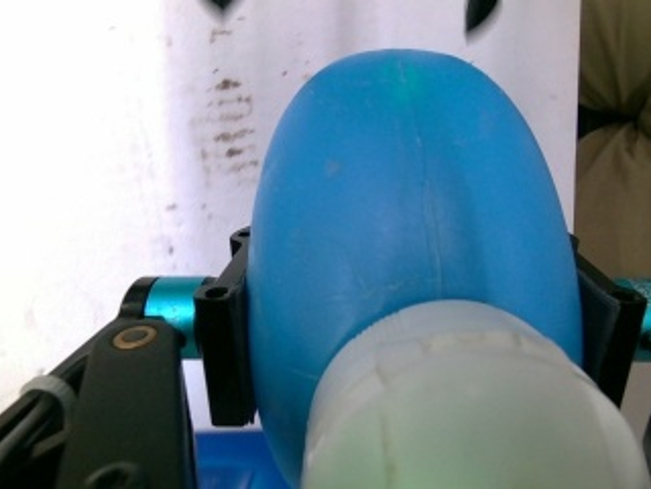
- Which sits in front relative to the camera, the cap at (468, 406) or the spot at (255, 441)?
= cap at (468, 406)
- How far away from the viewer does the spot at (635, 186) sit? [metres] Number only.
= 0.408
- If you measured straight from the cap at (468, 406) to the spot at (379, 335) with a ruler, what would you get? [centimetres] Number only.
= 1.8
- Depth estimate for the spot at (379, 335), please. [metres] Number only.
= 0.064
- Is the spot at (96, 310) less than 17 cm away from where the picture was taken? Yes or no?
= No
